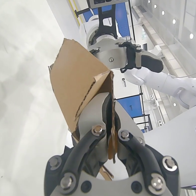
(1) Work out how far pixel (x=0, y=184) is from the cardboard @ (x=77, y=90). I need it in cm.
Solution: I get 24.3cm.
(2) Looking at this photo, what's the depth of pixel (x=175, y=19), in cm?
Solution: It's about 455.9cm away.
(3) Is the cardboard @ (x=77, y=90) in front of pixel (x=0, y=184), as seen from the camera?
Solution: yes
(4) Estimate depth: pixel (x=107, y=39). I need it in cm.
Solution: Estimated at 22.9cm.
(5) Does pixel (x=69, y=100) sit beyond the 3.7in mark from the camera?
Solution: yes
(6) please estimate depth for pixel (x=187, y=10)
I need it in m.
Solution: Somewhere near 3.884m.
